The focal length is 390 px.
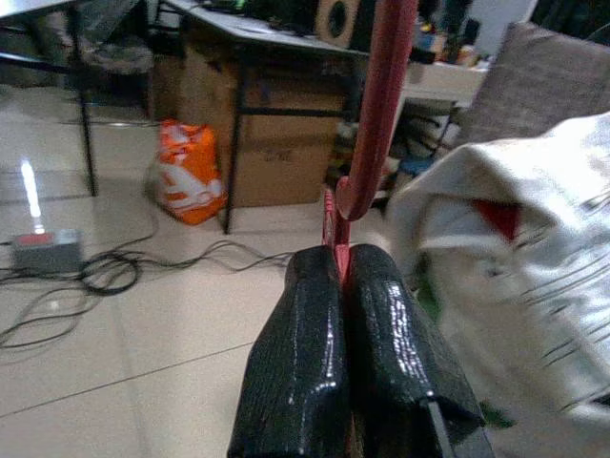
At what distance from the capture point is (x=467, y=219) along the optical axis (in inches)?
12.63

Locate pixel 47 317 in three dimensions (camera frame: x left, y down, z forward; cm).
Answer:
(64.1, 21.4, 94.5)

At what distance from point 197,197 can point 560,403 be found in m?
1.189

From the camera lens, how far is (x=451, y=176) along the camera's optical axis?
1.036 feet

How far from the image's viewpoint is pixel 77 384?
839 millimetres

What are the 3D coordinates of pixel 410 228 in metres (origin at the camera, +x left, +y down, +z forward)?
(-0.097, -0.001, 0.375)

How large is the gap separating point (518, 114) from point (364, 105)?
698 mm

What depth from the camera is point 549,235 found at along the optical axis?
0.258 m

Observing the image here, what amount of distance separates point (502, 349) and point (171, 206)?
1.195 m

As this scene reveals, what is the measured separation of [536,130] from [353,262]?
69.7cm

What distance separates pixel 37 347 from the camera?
0.880 metres

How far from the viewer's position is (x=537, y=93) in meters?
0.646

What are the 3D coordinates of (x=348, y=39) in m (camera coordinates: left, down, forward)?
(-0.121, -0.589, 1.201)

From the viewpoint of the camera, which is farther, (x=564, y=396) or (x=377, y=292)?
(x=564, y=396)

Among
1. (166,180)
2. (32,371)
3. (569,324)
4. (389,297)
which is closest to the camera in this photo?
(389,297)

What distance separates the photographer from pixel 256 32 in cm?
108.4

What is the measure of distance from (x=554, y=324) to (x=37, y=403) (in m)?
0.942

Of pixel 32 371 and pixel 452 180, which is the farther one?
pixel 32 371

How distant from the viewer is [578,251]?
248 mm

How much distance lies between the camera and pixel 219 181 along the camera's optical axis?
134.5 centimetres

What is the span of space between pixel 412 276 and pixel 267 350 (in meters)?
0.356

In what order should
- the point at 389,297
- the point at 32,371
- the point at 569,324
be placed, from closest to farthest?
the point at 389,297, the point at 569,324, the point at 32,371

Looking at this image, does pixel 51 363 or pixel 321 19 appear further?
pixel 321 19
